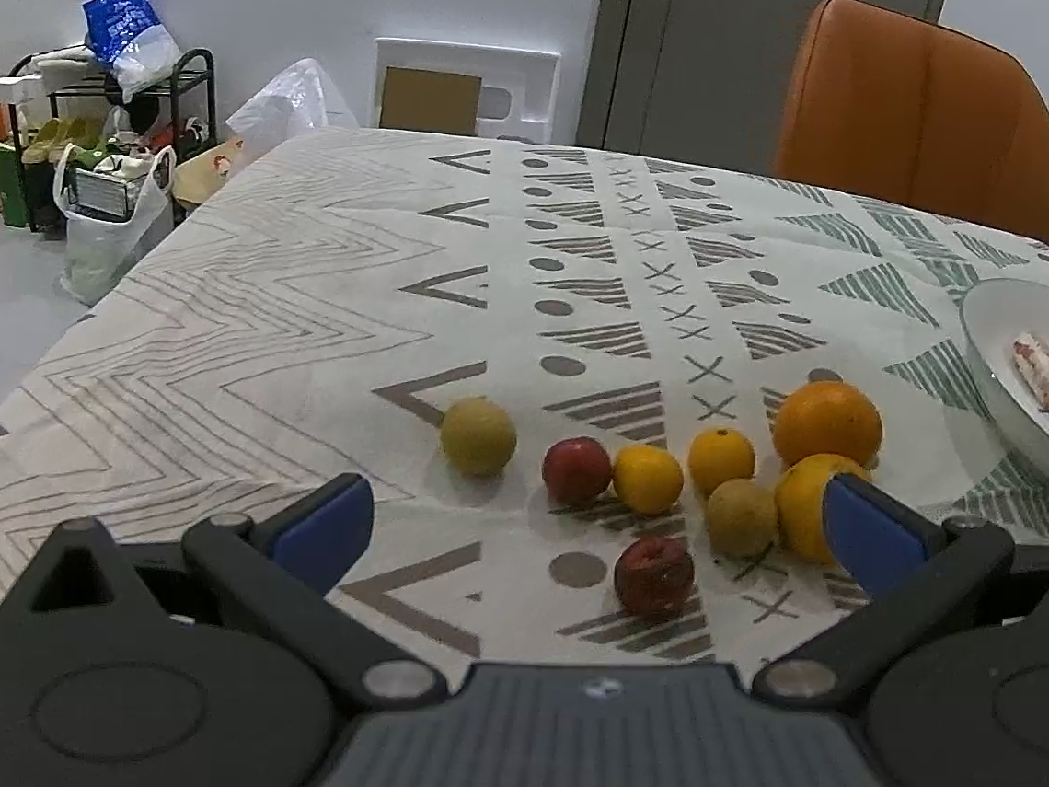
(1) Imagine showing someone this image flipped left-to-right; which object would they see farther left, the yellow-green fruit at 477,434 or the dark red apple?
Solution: The dark red apple.
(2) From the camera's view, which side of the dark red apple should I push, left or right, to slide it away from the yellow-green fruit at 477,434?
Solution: Left.
